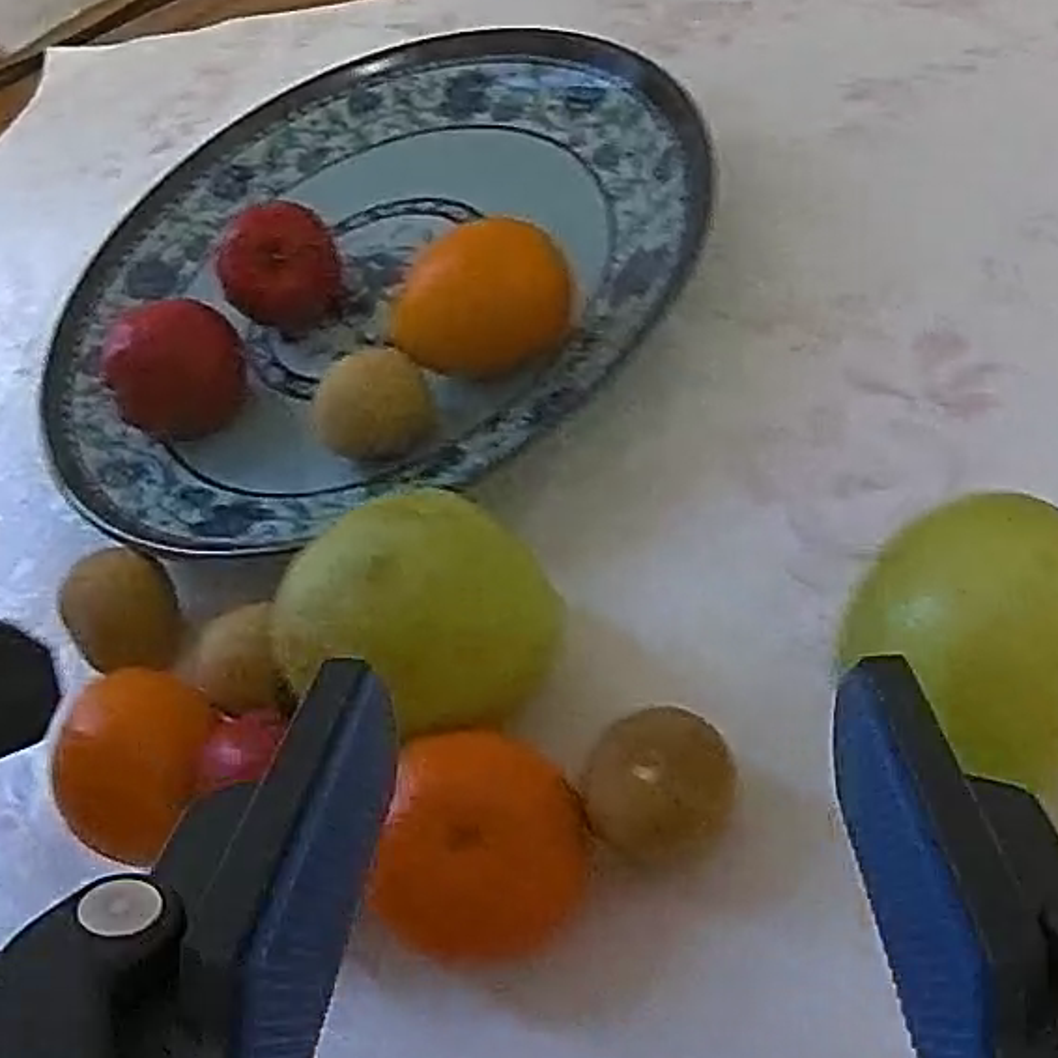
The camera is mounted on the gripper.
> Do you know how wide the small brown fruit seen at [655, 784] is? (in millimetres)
Probably around 22 millimetres.
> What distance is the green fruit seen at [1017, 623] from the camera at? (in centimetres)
14.1 centimetres, roughly.
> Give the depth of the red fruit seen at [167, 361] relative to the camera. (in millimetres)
Somewhere near 244 millimetres.
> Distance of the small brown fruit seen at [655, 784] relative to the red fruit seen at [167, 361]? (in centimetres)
Roughly 14.9 centimetres in a straight line.
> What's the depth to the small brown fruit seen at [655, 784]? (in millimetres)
160 millimetres.
